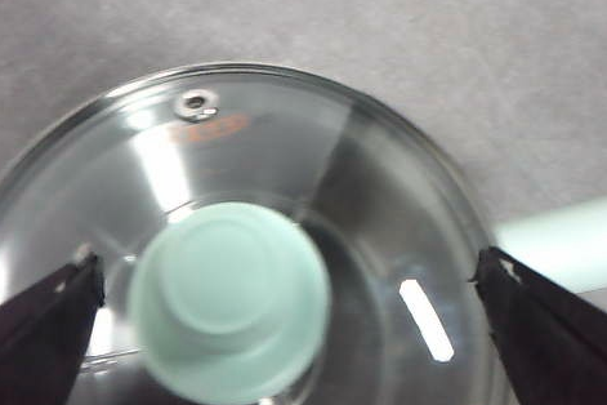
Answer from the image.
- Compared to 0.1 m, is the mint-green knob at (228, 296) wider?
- No
